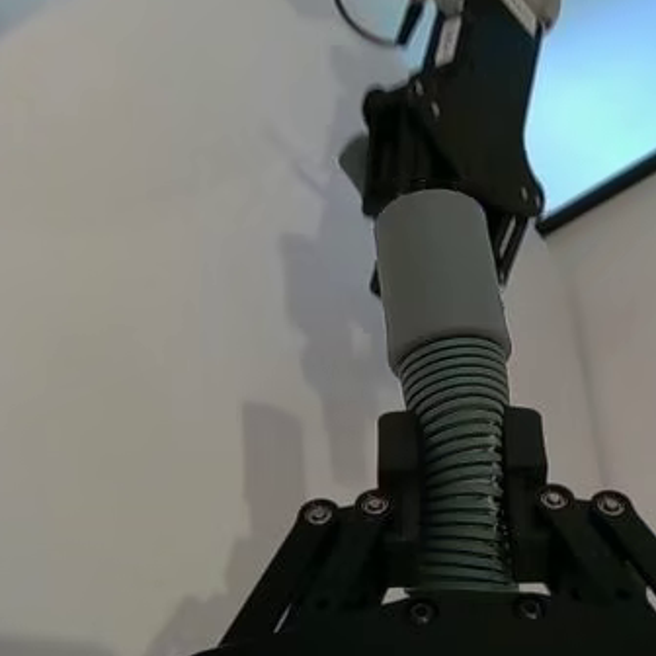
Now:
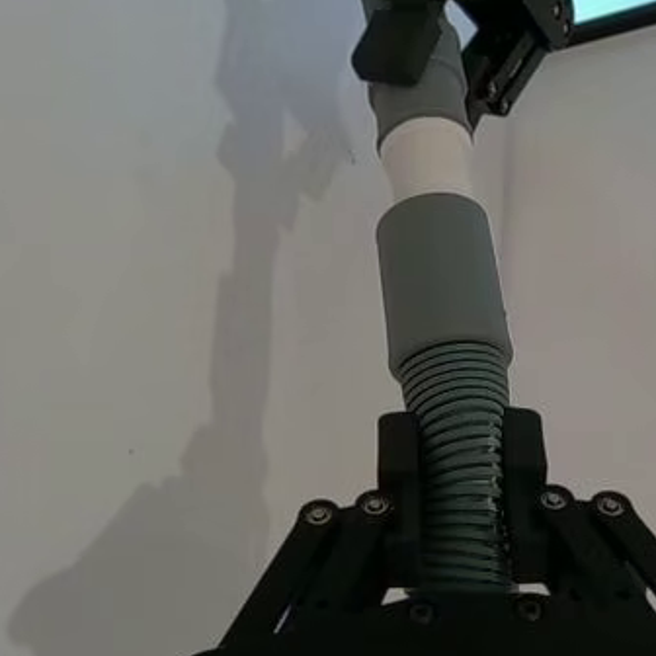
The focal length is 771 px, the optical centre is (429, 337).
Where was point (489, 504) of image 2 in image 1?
moved
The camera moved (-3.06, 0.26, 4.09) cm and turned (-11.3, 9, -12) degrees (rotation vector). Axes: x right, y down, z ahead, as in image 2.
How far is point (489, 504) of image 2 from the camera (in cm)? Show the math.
In image 1: it moved, so can't triangulate
Depth ≈ 15.7 cm
